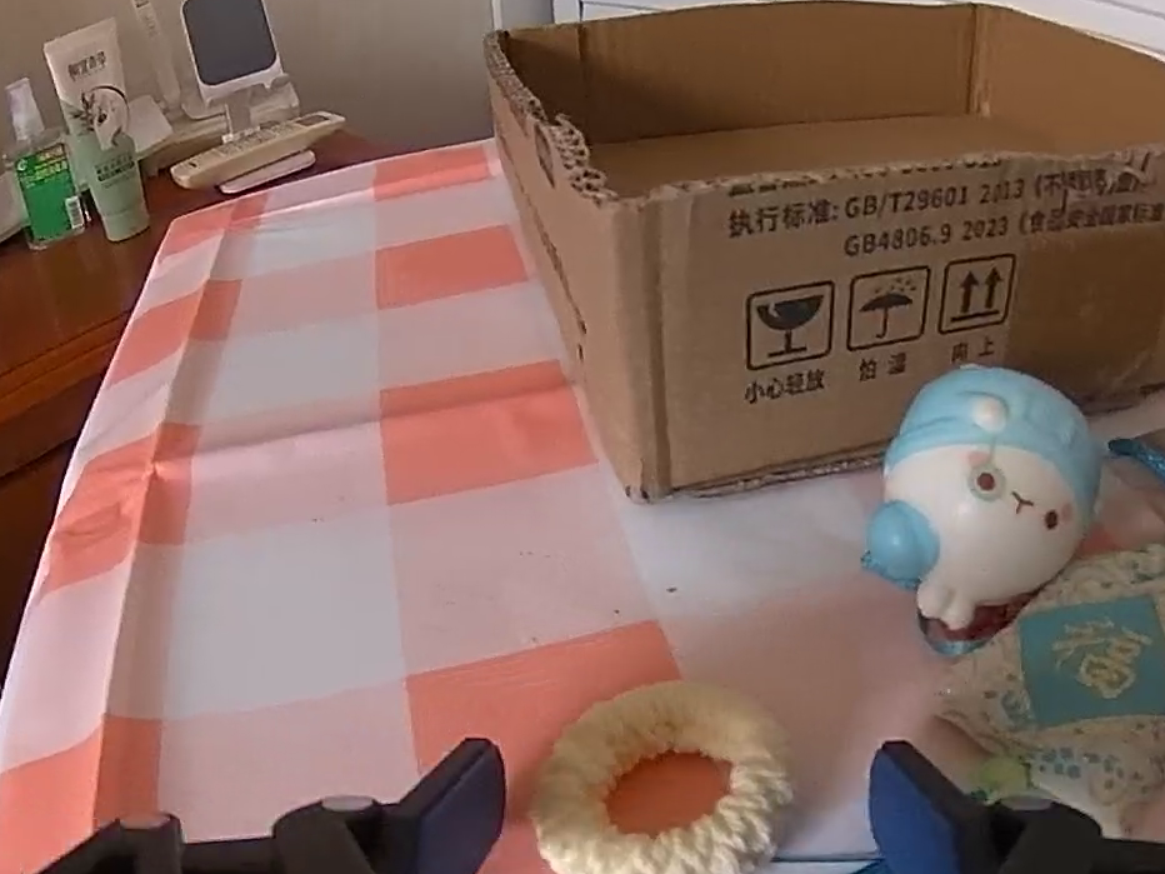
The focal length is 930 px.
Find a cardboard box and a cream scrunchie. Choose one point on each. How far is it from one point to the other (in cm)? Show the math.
Cardboard box: at (779, 215), depth ≈ 17.8 cm
Cream scrunchie: at (689, 864), depth ≈ 14.6 cm
Gap in the image plane ≈ 11.9 cm
Depth gap = 17.8 - 14.6 = 3.2 cm
Straight-line distance = √(gap in the image plane² + depth gap²) = √(11.9² + 3.2²) = 12.3 cm
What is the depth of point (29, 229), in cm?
54.5
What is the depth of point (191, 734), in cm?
17.3
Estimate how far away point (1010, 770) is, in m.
0.16
